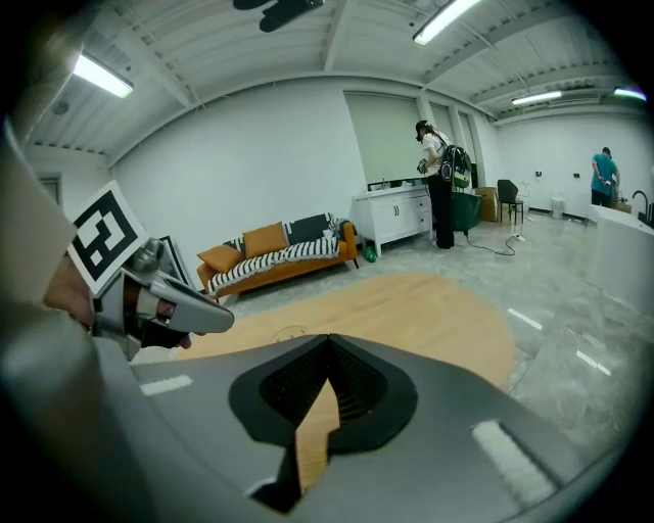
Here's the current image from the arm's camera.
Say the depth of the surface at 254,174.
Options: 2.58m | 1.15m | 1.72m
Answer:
1.72m
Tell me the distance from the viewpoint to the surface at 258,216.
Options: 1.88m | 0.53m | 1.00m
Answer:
1.88m
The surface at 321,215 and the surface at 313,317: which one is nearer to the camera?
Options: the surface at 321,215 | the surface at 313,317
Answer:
the surface at 313,317
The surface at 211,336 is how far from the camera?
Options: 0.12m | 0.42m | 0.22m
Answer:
0.42m
